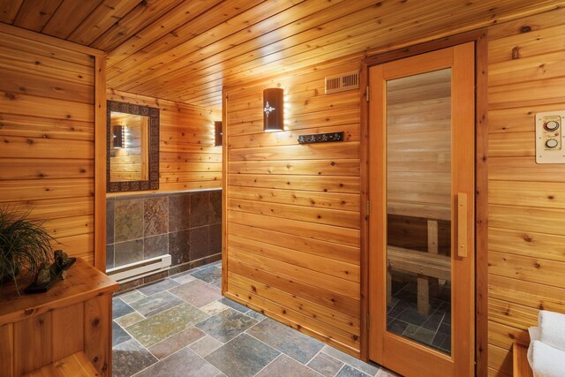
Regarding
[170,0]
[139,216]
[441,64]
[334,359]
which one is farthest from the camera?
[139,216]

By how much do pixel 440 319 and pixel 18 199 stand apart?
2.89 meters

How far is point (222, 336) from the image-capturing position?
262 cm

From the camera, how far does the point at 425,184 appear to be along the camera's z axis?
2.11 meters

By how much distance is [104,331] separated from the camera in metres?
1.58

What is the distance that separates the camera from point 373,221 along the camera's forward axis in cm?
224

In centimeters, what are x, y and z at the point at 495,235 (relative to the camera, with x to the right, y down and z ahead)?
(127, 28, 179)

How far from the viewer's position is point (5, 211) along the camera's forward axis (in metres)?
1.87

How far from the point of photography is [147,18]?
181 cm

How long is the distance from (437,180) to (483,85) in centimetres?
63

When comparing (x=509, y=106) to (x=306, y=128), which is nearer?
(x=509, y=106)

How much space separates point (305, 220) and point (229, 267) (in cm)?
123

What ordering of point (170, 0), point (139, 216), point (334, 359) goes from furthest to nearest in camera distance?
1. point (139, 216)
2. point (334, 359)
3. point (170, 0)

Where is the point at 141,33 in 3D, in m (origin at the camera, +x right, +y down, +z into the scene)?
(-0.94, -1.03, 2.01)

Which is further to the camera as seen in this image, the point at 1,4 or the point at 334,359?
the point at 334,359

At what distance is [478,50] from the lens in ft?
5.90

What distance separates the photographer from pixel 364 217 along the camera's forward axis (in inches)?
89.7

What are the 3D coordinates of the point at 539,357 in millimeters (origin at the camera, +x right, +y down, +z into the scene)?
(1189, 779, 1388)

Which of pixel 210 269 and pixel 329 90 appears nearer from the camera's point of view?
pixel 329 90

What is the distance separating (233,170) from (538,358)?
2.72 meters

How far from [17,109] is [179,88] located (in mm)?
1750

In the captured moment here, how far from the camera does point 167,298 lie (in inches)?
133

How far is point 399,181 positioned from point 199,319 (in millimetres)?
2241
